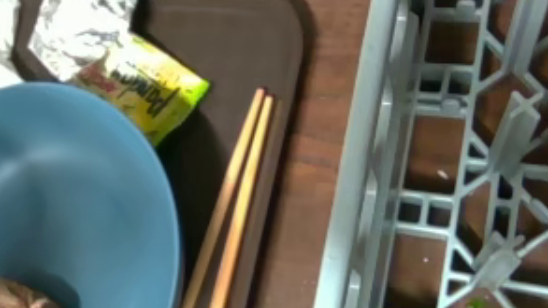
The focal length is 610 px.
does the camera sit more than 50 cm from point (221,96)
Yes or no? No
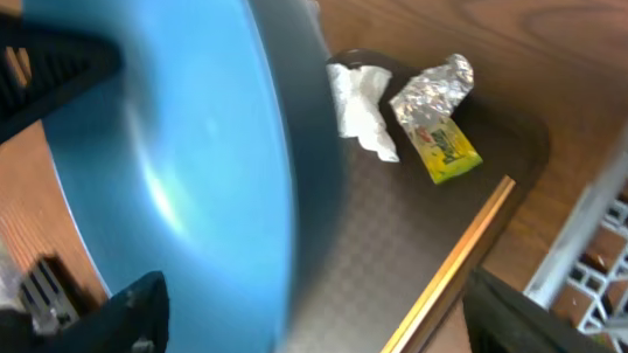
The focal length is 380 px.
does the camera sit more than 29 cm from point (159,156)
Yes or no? No
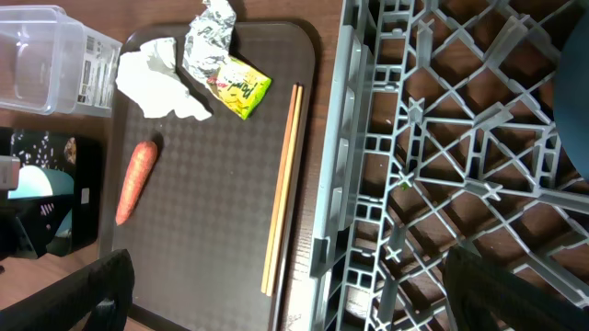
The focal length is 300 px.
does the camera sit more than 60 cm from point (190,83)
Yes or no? No
